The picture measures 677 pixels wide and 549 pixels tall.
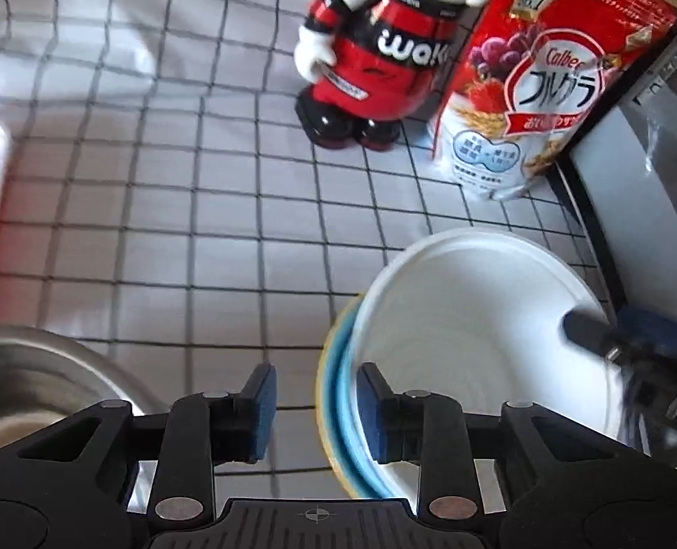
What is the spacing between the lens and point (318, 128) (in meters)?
0.374

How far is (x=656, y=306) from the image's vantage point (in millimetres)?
353

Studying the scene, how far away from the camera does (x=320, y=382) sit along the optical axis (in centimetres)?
22.2

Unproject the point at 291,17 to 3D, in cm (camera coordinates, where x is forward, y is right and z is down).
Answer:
(36.1, -3.9, -22.5)

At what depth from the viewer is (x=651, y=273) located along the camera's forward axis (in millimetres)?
362

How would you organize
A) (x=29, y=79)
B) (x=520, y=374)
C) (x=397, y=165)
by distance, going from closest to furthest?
(x=520, y=374), (x=29, y=79), (x=397, y=165)

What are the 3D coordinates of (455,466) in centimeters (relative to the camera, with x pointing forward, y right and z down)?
(7.3, 2.0, 3.3)

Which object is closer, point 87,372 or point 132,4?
point 87,372

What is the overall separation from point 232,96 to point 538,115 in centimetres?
25.9

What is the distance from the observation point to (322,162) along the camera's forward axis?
1.237ft

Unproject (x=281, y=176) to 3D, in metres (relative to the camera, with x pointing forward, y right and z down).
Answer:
(0.356, -0.044, -0.077)

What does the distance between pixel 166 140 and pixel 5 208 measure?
0.136 meters

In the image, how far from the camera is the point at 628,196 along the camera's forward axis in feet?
1.274

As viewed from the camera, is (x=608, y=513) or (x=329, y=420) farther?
(x=329, y=420)

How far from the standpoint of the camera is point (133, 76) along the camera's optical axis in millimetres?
314

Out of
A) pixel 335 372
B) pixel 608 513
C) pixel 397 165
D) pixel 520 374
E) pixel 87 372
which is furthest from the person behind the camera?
pixel 397 165

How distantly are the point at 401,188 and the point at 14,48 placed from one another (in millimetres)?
350

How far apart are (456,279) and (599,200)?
30.0 cm

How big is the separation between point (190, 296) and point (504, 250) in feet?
0.624

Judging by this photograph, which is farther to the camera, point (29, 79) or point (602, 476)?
point (29, 79)

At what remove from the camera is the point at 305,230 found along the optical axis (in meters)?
0.340

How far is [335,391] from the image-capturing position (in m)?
0.216

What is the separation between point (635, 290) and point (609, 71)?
0.679 ft
